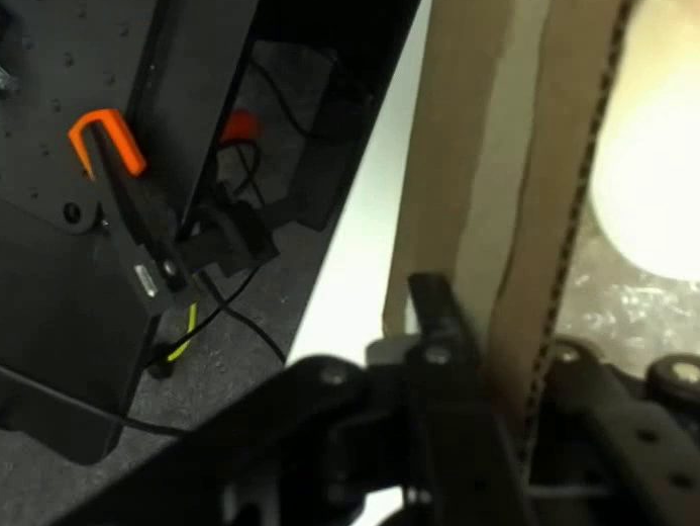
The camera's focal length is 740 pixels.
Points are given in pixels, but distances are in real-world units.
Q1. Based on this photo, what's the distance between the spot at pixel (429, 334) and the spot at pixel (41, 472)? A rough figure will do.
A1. They're about 165 centimetres apart.

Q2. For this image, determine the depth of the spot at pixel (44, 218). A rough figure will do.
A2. Somewhere near 42 centimetres.

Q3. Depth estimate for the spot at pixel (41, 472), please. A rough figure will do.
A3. Maybe 158 centimetres.

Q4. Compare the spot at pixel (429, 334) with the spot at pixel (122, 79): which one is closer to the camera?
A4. The closer one is the spot at pixel (429, 334).

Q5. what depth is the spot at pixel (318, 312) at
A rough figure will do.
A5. Maybe 33 centimetres.

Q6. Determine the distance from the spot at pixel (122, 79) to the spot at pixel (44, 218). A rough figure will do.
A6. 10 centimetres

